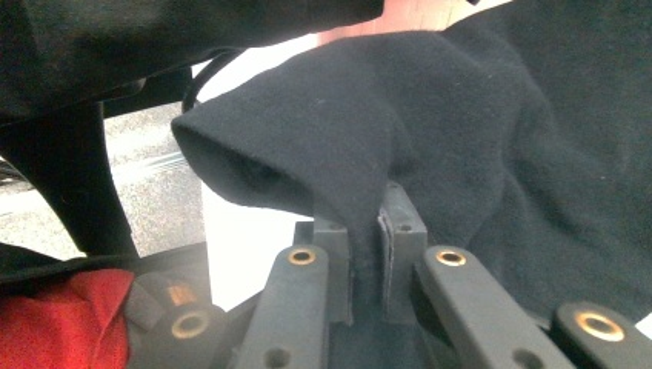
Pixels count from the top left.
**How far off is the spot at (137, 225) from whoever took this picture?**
109.7 centimeters

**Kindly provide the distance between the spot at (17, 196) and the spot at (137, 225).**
50.4 centimeters

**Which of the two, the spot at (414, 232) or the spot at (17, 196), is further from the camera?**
the spot at (17, 196)

